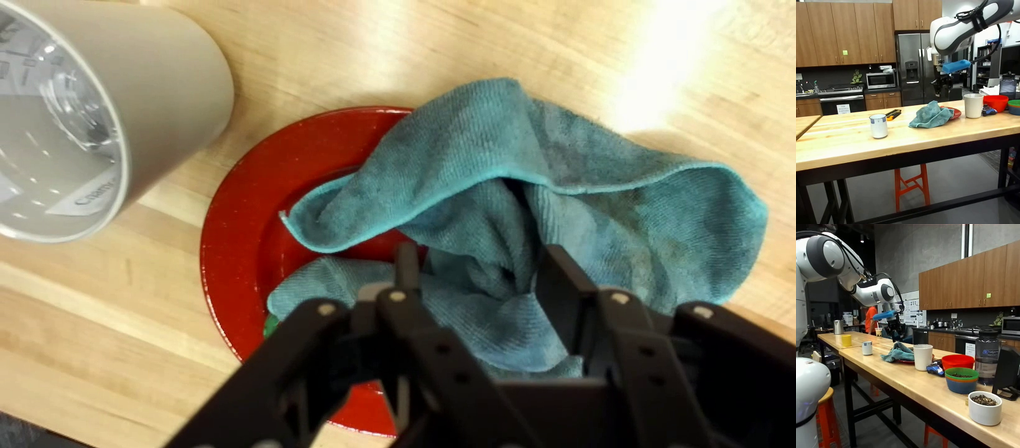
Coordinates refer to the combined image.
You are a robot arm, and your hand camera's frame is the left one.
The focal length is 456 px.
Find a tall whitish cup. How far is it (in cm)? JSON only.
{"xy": [180, 81], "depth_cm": 21.3}
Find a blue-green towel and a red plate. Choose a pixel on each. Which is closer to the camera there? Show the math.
Blue-green towel: at (459, 143), depth ≈ 20.3 cm
Red plate: at (234, 217), depth ≈ 29.5 cm
Depths: 20.3 < 29.5
Closer to the camera: blue-green towel
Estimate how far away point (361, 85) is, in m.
0.269
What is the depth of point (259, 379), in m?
0.091
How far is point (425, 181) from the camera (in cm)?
22.0
